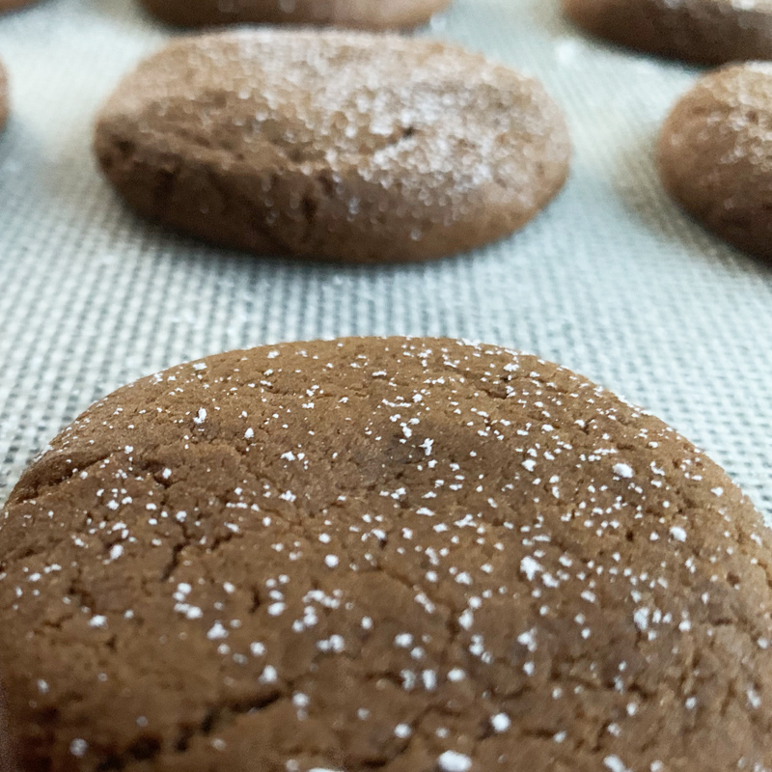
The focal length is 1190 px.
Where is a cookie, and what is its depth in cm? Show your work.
Location: (334, 146)
Edge pixels: (98, 134), (565, 157)
Size in the image = sqrt((565 - 98)^2 + (157 - 134)^2) = 468 px
Actual size: about 6.3 cm
Distance from the camera = focal length * actual size / size in the image = 1190 * 6.3 / 468 = 16.0 cm
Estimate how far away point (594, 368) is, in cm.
14.8
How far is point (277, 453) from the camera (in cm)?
11.9
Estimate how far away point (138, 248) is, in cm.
16.2
